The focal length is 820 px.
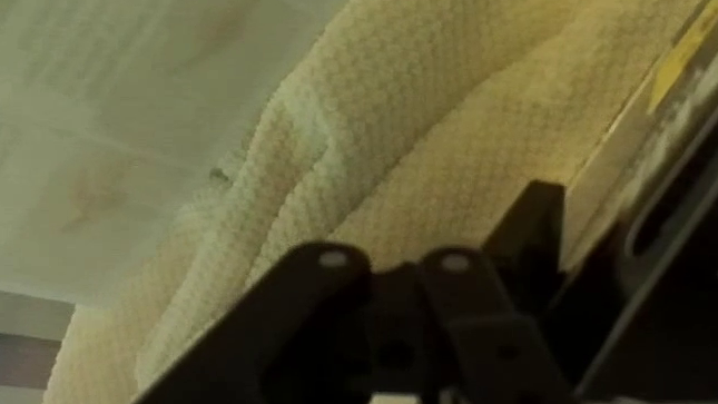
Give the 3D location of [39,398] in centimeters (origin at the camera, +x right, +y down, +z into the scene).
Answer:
(-20.1, 12.3, 53.9)

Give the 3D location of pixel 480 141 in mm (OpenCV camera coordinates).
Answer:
(35, -17, 234)

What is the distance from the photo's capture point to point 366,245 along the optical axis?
0.815 ft

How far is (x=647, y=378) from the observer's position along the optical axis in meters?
0.134

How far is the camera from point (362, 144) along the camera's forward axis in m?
0.236

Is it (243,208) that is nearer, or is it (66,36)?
(66,36)

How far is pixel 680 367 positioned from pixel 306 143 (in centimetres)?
14.3

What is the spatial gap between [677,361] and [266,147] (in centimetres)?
15.5

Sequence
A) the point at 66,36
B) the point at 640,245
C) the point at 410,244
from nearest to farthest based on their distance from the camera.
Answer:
the point at 640,245
the point at 66,36
the point at 410,244

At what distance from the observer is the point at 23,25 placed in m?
0.154

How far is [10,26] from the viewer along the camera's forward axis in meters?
0.153

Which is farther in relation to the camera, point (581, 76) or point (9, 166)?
point (581, 76)

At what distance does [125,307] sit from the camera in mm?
334

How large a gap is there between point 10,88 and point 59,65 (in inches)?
0.41

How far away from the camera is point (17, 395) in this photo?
1.720ft

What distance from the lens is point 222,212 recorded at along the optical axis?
0.905ft

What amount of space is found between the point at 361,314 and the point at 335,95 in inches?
4.67

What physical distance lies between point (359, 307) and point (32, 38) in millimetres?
85

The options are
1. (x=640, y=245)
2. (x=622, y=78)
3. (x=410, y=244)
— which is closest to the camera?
(x=640, y=245)

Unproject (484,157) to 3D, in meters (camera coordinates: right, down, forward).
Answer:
(0.037, -0.013, 0.236)

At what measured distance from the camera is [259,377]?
10.2 centimetres

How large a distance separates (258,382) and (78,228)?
0.108 meters

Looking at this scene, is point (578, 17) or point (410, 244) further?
point (410, 244)
